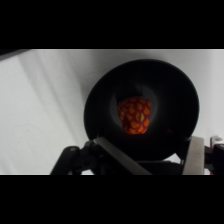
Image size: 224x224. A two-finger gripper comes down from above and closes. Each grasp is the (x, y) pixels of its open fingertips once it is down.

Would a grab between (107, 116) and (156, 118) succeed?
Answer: Yes

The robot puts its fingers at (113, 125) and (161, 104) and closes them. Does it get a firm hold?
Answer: Yes

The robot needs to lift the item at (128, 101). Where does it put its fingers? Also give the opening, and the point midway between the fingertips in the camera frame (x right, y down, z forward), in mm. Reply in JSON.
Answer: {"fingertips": [[114, 123], [156, 99]], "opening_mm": 80, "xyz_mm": [38, -3, 202]}

